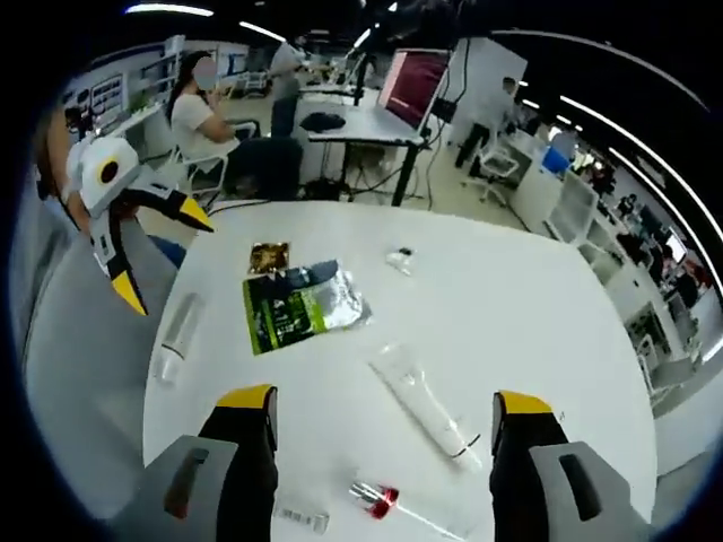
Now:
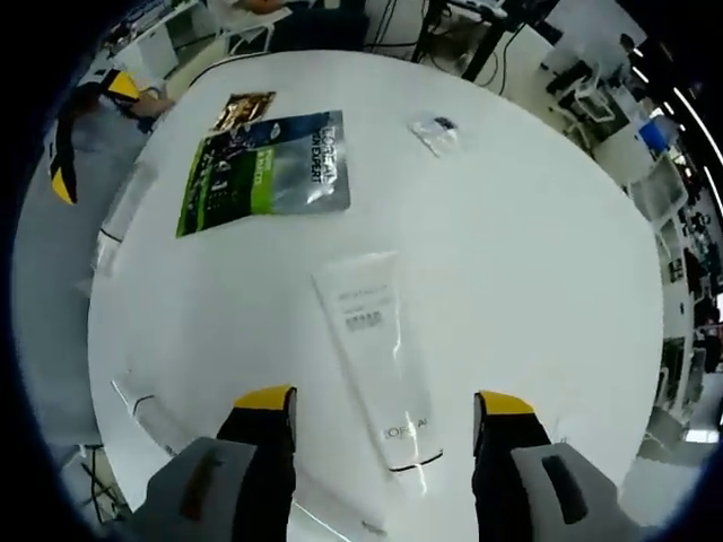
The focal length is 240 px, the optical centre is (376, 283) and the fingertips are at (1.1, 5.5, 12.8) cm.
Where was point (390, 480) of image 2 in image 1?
[454, 465]
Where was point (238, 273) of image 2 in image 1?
[319, 372]
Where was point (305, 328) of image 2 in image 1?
[373, 391]
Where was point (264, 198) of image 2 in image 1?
[319, 323]
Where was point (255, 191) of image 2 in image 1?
[311, 319]
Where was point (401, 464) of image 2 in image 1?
[456, 451]
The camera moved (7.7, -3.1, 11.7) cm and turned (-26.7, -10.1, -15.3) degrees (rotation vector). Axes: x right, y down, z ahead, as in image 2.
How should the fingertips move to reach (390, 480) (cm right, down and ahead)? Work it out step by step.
Match in image 1: (454, 465)
Lens distortion: too large to triangulate
Depth by eye ≈ 14.9 cm
Right of the camera ≈ 1.1 cm
Down from the camera ≈ 16.4 cm
Offset = (right, down, depth) - fingertips = (1.1, 16.4, 14.9) - (1.1, 5.5, 12.8) = (0.0, 10.9, 2.1) cm
Is that point where the fingertips would close? no
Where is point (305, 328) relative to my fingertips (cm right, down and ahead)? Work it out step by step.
Match in image 1: (373, 391)
Lens distortion: small
With the camera's turn undone = (373, 391) rotated by (26.7, 10.1, 15.3) degrees = (402, 275)
Shift in x = 402 - 305 = 97 px
Pixels from centre = 402 - 376 = 26 px
Depth = (focal length · move right - pixels from centre · move ahead) / shift = (240 · 7.7 - 26 · 11.7) / 97 = (1848 - 304.2) / 97 = 1543.8 / 97 = 15.9 cm
Right of the camera ≈ -4.9 cm
Down from the camera ≈ 3.1 cm
Offset = (right, down, depth) - fingertips = (-4.9, 3.1, 15.9) - (1.1, 5.5, 12.8) = (-6.0, -2.4, 3.1) cm
Is that point where the fingertips would close? no
